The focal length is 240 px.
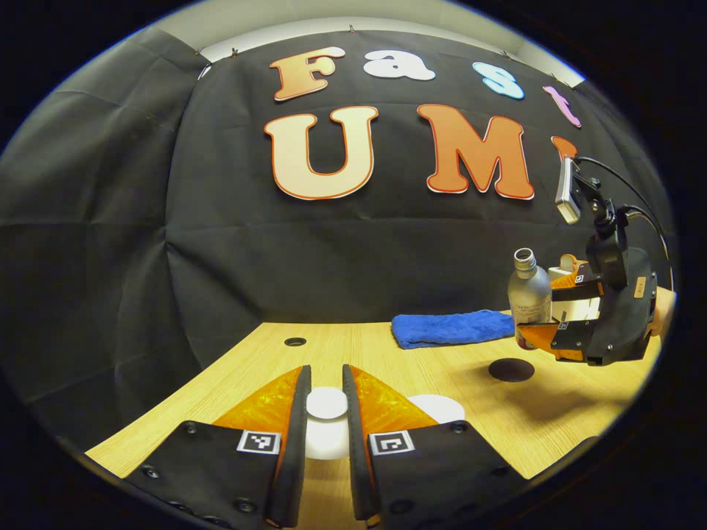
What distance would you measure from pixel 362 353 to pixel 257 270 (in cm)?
38.1

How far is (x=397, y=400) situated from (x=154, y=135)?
2.673ft

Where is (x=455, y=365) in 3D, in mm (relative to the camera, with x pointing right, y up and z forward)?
(205, -217, 391)

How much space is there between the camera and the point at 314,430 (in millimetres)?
77

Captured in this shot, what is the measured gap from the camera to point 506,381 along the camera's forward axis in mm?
295

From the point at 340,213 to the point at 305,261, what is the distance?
0.174 m

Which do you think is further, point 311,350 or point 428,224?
point 428,224

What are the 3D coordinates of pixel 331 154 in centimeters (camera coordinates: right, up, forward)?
(-5.0, 33.9, 56.9)

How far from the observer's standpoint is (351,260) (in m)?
0.620

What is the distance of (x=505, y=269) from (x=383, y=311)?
399 mm

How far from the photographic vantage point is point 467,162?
1.777 feet

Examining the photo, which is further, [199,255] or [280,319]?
[280,319]

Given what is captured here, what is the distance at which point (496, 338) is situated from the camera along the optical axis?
46.8cm

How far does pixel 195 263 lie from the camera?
561 millimetres

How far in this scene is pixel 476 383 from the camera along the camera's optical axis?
317 millimetres

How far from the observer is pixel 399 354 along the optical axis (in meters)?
0.467

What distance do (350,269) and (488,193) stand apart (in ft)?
1.514

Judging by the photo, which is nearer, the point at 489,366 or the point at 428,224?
the point at 489,366

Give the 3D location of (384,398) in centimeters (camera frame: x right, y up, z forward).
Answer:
(1.8, -7.3, 9.8)

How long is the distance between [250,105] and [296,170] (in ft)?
1.134

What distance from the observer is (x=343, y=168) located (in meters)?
0.573
